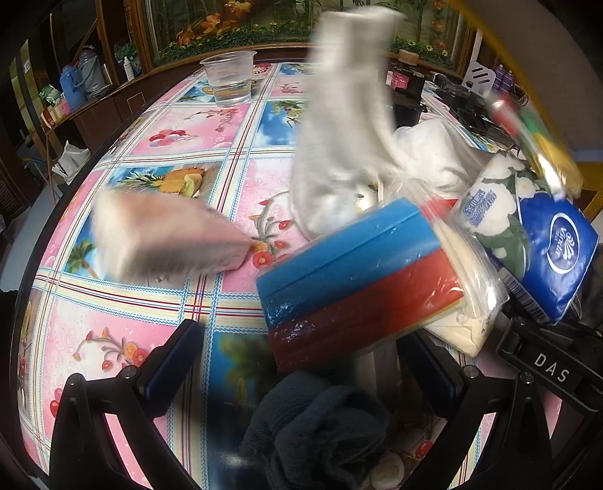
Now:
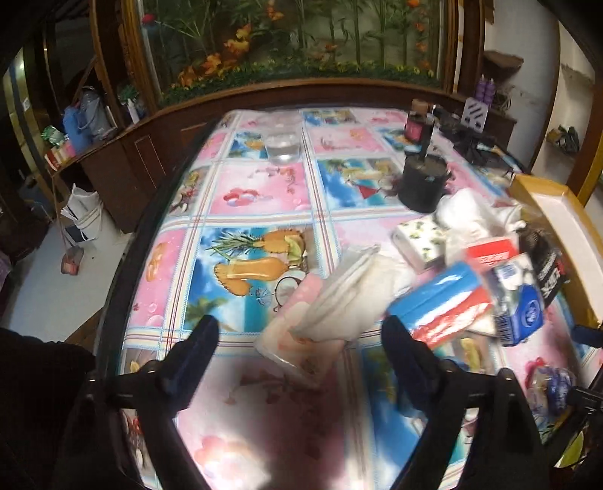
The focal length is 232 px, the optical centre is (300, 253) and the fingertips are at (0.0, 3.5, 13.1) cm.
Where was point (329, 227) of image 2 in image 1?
[240, 166]
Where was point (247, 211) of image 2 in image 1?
[164, 150]
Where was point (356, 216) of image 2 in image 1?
[280, 155]
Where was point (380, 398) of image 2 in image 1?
[223, 415]
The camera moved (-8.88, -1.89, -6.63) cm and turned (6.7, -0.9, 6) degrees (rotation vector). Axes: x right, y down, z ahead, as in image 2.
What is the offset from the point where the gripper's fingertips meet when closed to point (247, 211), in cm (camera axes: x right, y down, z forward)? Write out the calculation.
In image 1: (164, 150)
Lens distortion: too large to triangulate
Estimated depth ≈ 28.2 cm
Right of the camera ≈ -6.6 cm
Down from the camera ≈ -5.3 cm
Offset = (right, down, depth) - fingertips = (-6.6, -5.3, 28.2) - (0.0, 3.5, 13.1) = (-6.6, -8.8, 15.1) cm
Is that point where the fingertips would close? no
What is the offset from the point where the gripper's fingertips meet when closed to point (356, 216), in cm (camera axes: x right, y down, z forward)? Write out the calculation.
In image 1: (280, 155)
Lens distortion: small
Corrected for the turn = (280, 155) rotated by (-6.7, 0.9, -6) degrees = (276, 188)
Shift in x = 276 - 356 = -80 px
Pixels from centre = 276 - 300 = -24 px
Depth = (focal length * move right - pixels from centre * move ahead) / shift = (232 * (-8.88) - (-24) * (-6.63)) / (-80) = (-2060.16 - 159.12) / (-80) = -2219.28 / (-80) = 27.7 cm
Right of the camera ≈ 6.9 cm
Down from the camera ≈ -4.5 cm
Offset = (right, down, depth) - fingertips = (6.9, -4.5, 27.7) - (0.0, 3.5, 13.1) = (6.9, -8.0, 14.6) cm
Is that point where the fingertips would close? no
